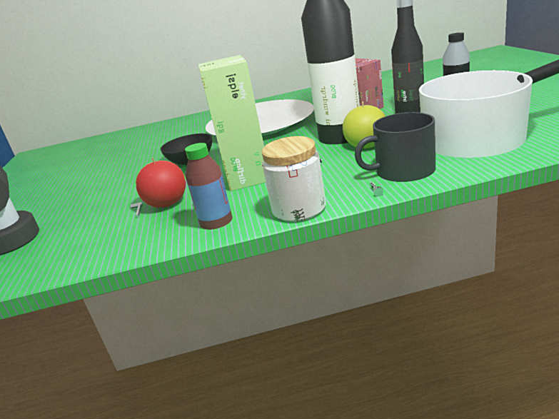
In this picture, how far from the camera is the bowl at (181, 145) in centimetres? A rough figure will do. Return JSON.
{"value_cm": 98}
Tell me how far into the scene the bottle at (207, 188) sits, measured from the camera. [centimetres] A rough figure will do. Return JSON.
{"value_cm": 64}
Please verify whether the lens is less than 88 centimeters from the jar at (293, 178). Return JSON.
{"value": true}
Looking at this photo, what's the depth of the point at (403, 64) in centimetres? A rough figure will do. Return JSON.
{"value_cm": 88}
